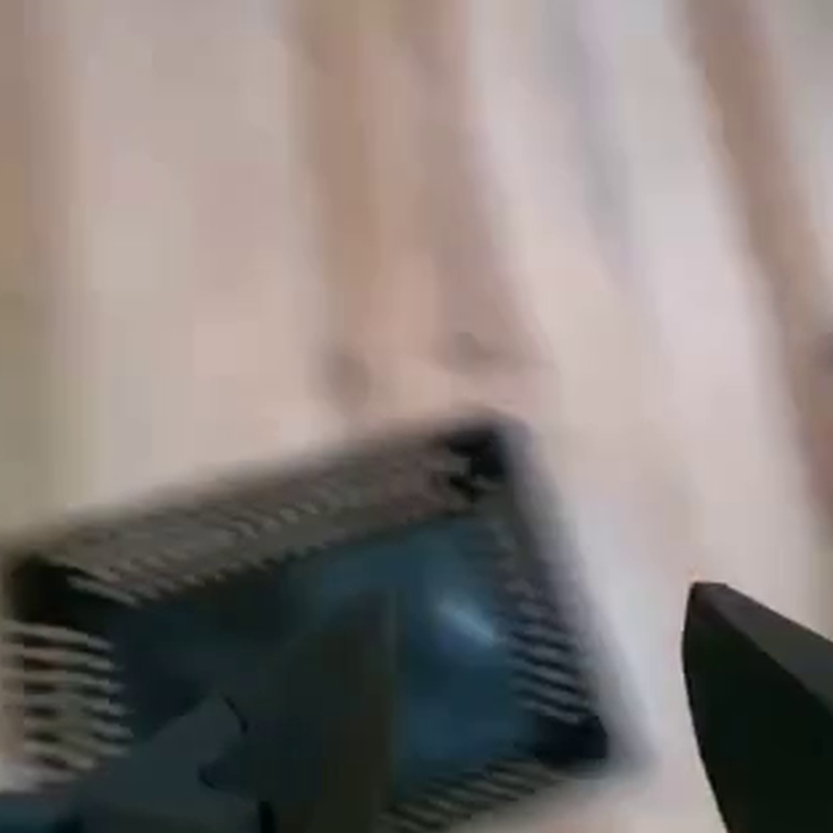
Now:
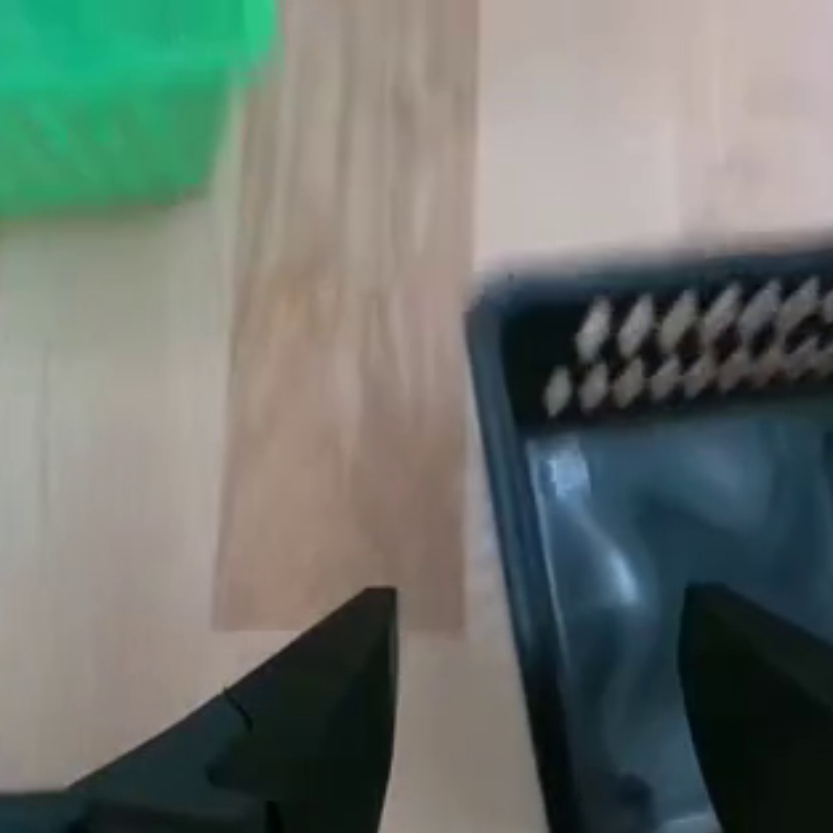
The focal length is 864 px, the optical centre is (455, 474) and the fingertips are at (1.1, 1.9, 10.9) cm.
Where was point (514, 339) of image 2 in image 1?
[23, 594]
